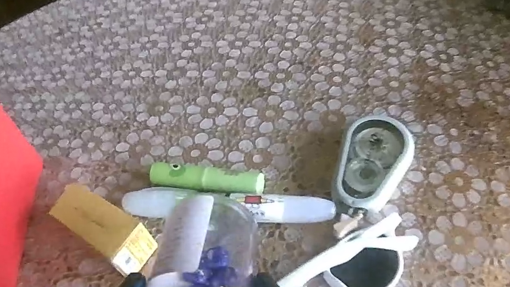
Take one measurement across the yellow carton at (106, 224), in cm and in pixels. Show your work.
Real size ≈ 3.0 cm
Edge pixels: (89, 245), (120, 208)
Size in pixels = √((120 - 89)² + (245 - 208)²) = 48 px
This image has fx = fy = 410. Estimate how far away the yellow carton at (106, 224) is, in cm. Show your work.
Depth = focal length × real size / size in pixels = 410 × 3.0 / 48 = 25.6 cm
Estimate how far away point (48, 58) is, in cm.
45.9
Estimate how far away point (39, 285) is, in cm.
27.6
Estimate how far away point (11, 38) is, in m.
0.527
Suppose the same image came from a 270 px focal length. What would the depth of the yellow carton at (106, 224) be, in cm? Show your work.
Depth = focal length × real size / size in pixels = 270 × 3.0 / 48 = 16.9 cm
